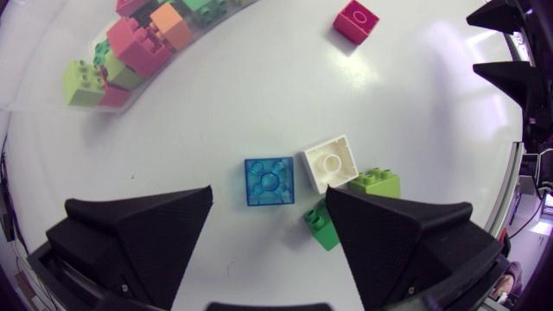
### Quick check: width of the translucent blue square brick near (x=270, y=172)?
3.0 cm

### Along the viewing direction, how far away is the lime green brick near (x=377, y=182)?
12.0 cm

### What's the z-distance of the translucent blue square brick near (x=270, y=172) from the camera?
12.5 cm

